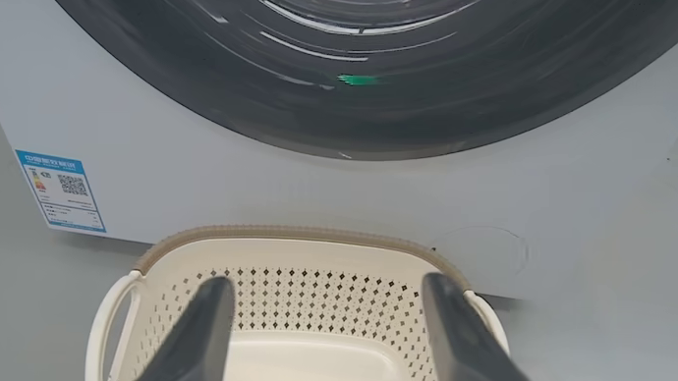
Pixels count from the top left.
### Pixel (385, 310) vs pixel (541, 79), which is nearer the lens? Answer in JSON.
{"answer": "pixel (541, 79)"}

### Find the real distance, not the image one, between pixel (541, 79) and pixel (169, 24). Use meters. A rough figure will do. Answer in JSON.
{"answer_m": 0.23}

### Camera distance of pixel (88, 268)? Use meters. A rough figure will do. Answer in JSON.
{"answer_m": 0.48}

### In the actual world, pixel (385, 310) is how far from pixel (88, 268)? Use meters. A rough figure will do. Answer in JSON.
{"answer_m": 0.30}

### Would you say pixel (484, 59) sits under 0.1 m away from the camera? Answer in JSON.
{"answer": false}

